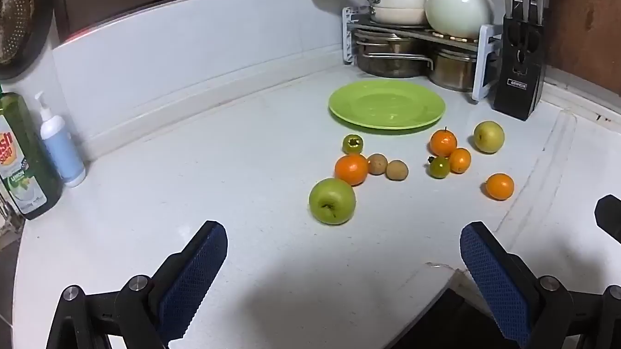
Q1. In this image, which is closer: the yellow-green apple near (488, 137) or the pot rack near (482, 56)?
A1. The yellow-green apple.

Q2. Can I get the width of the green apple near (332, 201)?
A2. Approx. 5 centimeters.

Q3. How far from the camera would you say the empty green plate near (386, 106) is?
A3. Approx. 54 centimeters.

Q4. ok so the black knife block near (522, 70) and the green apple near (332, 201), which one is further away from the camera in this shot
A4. The black knife block.

